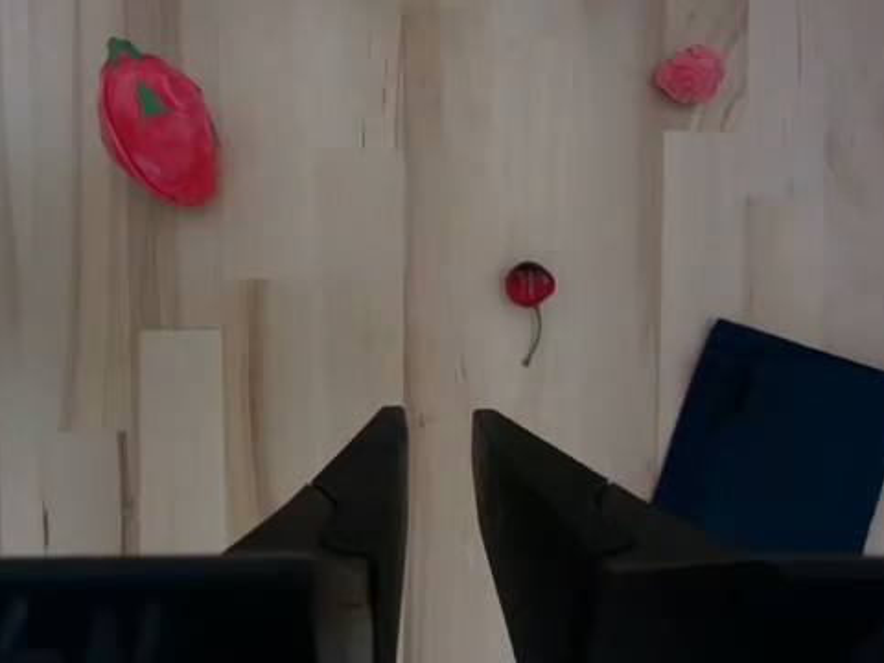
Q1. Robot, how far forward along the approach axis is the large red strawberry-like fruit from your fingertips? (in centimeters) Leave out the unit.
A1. 17.3

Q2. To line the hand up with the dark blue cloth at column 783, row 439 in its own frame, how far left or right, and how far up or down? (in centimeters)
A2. 20.1 right, 10.3 down

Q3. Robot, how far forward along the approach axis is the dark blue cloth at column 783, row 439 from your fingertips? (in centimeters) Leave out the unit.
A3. 18.2

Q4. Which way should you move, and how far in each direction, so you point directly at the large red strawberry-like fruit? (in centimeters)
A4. 11.0 left, 5.7 up

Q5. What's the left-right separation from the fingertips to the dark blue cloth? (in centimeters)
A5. 20.1 right

